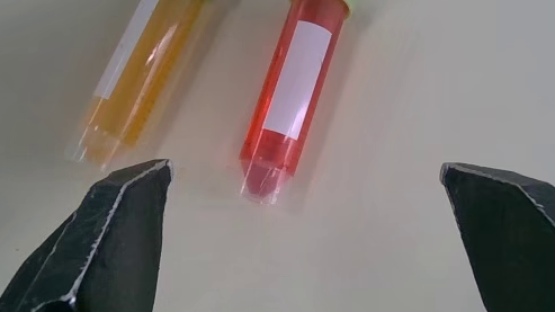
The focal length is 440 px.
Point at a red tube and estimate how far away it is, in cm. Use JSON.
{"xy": [282, 121], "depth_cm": 20.8}
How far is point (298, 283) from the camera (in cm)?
21.3
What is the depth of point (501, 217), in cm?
7.9
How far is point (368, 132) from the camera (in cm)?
23.7
